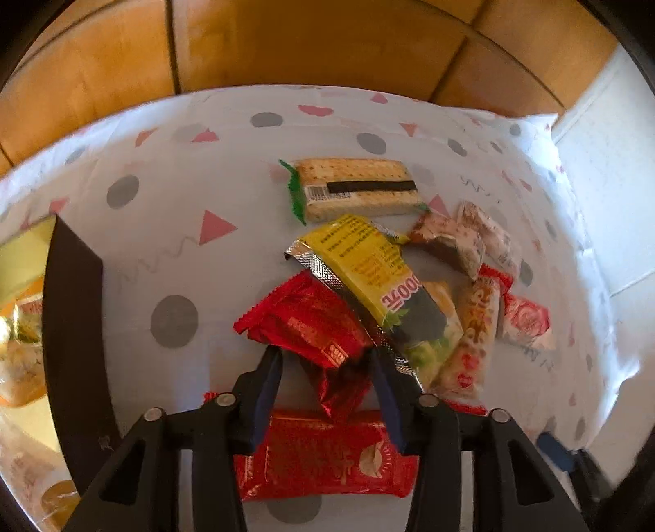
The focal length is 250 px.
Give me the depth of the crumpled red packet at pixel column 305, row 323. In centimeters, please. 12.1 cm.
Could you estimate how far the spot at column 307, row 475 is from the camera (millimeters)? 99 mm.
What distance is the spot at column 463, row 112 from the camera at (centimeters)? 32.1 cm.
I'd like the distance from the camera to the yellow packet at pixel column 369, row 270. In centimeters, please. 13.6 cm.
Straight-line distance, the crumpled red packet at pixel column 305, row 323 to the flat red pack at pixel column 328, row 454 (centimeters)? 6.8 cm.
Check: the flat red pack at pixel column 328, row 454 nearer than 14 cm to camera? Yes.
